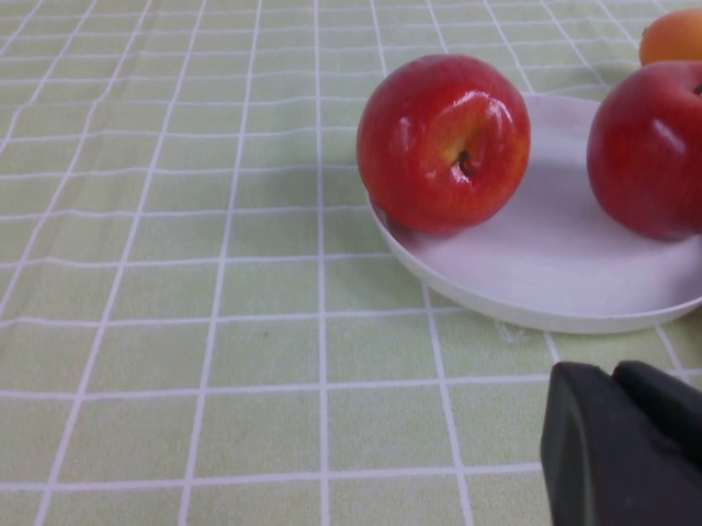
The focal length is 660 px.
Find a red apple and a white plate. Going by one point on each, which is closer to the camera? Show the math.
Red apple: at (444, 136), depth: about 28.1 cm
White plate: at (550, 265), depth: about 31.4 cm
Depths: 28.1 < 31.4
Closer to the camera: red apple
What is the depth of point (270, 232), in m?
0.34
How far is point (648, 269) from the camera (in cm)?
31.1
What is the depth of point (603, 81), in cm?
45.4
